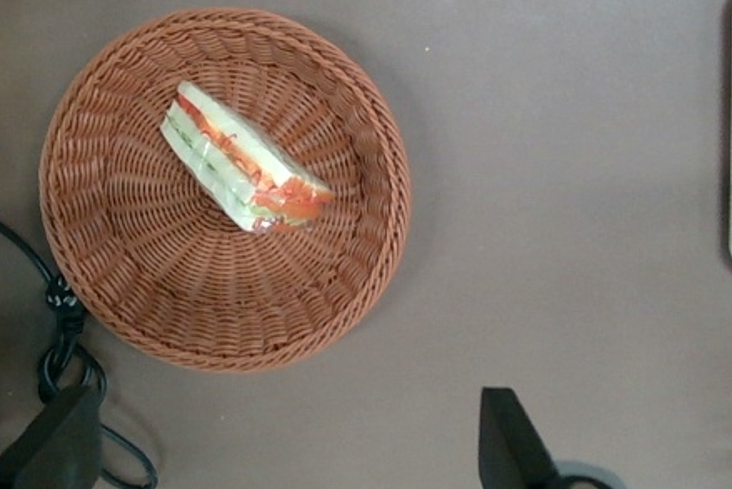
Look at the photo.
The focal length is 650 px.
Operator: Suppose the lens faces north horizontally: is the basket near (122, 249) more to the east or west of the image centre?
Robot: West.
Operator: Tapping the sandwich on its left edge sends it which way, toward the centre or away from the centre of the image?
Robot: Toward the centre.
